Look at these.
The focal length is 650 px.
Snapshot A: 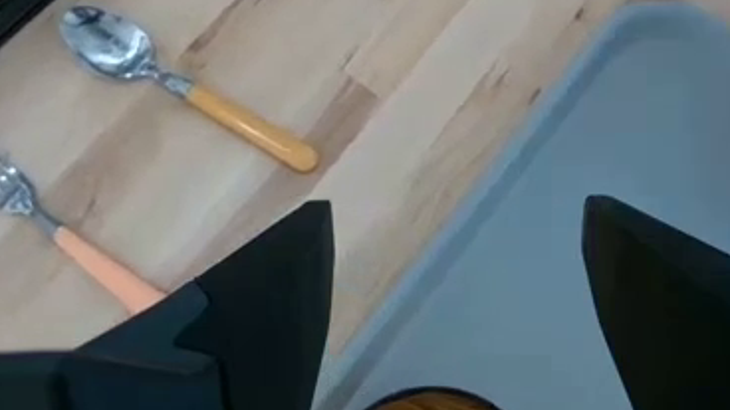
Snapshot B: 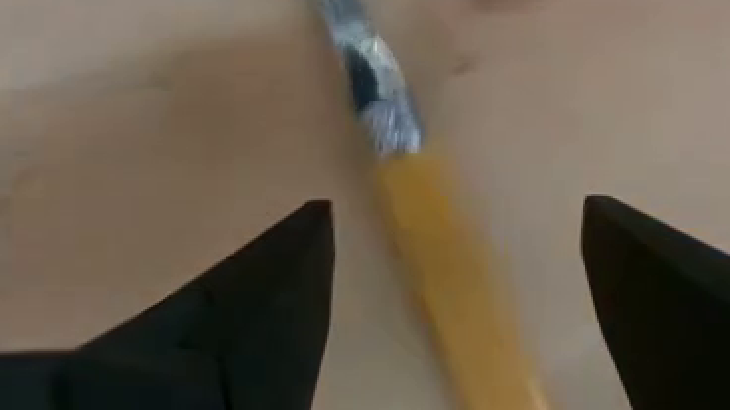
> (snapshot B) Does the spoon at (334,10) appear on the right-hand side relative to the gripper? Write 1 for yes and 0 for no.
0
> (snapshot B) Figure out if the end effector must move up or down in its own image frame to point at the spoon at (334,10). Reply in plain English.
To aim directly at the spoon at (334,10), the end effector must shift, in its own camera frame, up.
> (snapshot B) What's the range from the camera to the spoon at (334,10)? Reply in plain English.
The z-distance from the camera to the spoon at (334,10) is 0.122 meters.
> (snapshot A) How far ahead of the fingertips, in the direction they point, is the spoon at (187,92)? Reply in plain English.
The fingertips would draw even with the spoon at (187,92) after a forward move of 0.316 meters.
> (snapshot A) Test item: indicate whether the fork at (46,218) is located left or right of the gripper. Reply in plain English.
The side of the gripper that the fork at (46,218) is on is the left.
